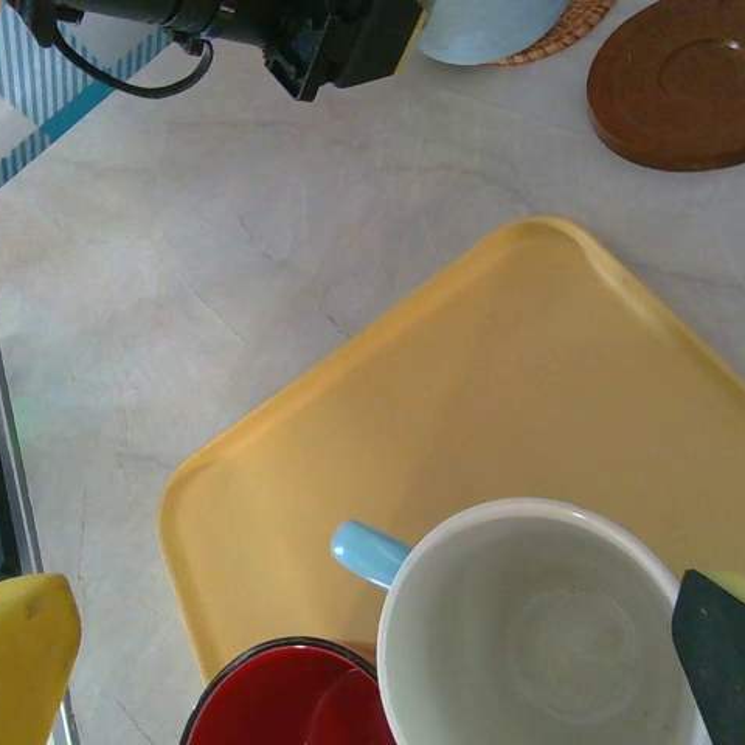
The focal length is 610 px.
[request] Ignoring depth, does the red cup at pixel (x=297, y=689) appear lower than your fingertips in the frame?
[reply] Yes
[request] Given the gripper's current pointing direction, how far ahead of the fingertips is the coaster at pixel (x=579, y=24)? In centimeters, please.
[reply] 33.7
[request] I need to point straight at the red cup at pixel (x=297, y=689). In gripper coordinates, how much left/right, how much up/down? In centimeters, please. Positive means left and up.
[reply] [2.9, -14.5]
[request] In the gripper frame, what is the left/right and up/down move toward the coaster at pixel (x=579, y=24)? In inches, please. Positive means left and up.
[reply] [-4.7, 3.9]
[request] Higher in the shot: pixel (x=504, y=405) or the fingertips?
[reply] Pixel (x=504, y=405)
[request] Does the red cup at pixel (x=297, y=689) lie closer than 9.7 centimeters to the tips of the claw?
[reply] No
